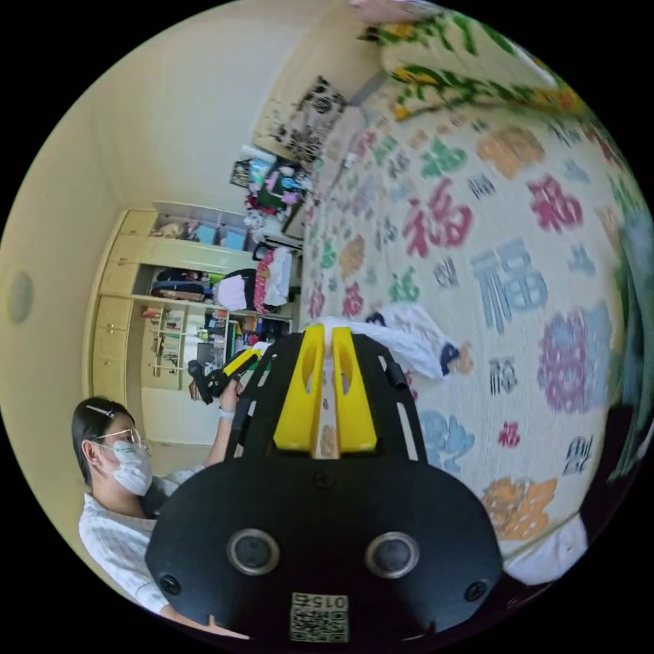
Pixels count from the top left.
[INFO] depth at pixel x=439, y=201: 1.2 feet
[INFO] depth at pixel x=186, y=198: 5.4 feet
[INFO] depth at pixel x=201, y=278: 7.4 feet
